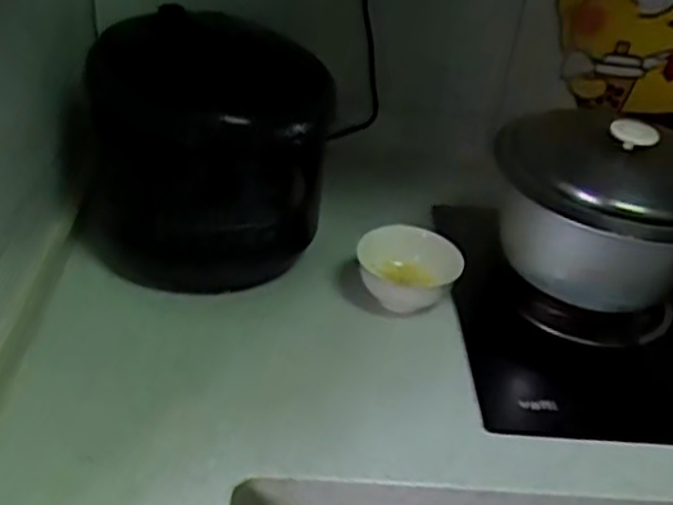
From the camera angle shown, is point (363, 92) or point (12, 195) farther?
point (363, 92)

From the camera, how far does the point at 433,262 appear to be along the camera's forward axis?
0.913 m

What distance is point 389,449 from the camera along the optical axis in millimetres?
750

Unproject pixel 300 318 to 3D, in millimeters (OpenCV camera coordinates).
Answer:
(-42, 76, 869)

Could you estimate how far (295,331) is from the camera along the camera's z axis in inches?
33.60

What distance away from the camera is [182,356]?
2.580 ft

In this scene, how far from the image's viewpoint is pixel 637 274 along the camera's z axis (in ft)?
2.646

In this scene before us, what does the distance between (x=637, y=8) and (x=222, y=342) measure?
0.686m

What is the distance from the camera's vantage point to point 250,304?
86.2 centimetres

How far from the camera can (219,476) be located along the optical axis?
69.0 cm

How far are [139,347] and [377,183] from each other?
576 mm

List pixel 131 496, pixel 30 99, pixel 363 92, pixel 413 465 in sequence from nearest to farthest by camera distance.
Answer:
pixel 131 496 < pixel 413 465 < pixel 30 99 < pixel 363 92

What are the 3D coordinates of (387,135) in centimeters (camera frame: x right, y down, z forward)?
(7.6, -17.4, 112.2)

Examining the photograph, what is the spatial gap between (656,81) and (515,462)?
25.49 inches

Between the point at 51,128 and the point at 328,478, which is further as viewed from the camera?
the point at 51,128

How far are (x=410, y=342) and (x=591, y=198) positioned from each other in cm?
25.6

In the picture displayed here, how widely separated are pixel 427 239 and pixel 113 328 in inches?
15.14

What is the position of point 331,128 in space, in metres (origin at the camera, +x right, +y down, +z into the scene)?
(-0.007, -0.177, 1.078)

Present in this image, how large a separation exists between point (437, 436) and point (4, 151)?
54.8cm

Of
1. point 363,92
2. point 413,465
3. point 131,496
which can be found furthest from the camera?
point 363,92

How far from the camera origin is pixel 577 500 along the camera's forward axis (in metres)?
0.727

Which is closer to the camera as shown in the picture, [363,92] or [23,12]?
[23,12]

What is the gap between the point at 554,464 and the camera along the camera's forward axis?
74.2 centimetres
